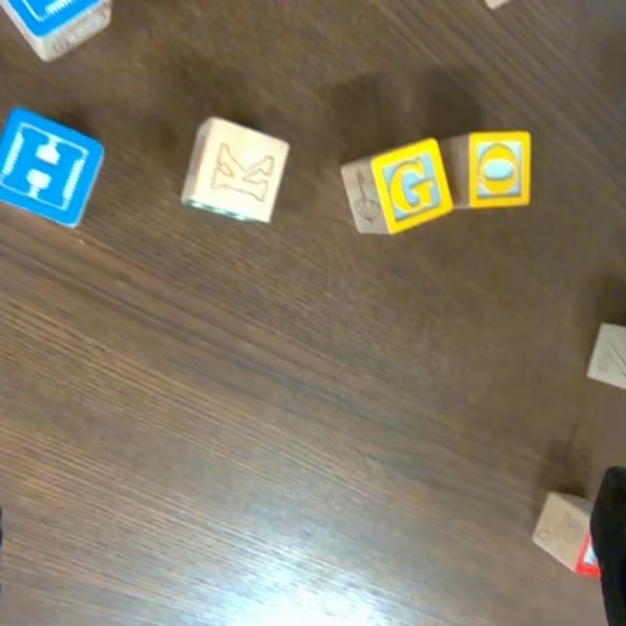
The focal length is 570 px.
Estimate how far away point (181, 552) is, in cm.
25.2
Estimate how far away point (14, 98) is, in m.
0.205
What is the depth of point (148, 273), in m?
0.229
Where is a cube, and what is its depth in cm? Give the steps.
Pixel: (47, 159)
Edge pixels: (28, 211), (61, 126)
Size in the image = √((61 - 28)² + (211 - 126)²) = 91 px
Real size ≈ 3.0 cm
Depth = focal length · real size / size in the image = 570 · 3.0 / 91 = 18.8 cm
